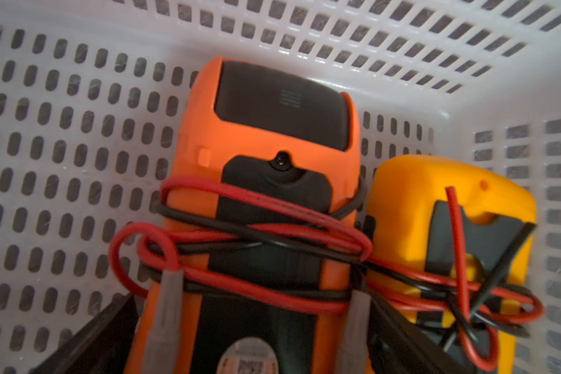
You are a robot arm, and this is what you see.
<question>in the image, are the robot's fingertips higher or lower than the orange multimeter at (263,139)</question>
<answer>lower</answer>
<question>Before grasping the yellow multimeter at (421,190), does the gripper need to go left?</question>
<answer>no</answer>
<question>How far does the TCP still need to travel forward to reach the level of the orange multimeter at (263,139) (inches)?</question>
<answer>0.7 in</answer>
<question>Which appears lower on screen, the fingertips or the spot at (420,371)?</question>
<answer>the spot at (420,371)</answer>
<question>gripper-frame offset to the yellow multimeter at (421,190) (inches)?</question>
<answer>right by 2.9 in, up by 1.5 in, forward by 0.9 in</answer>
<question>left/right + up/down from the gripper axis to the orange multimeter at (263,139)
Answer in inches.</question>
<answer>right by 0.2 in, up by 2.4 in</answer>
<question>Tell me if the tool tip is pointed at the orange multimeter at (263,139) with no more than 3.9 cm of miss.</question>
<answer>no</answer>
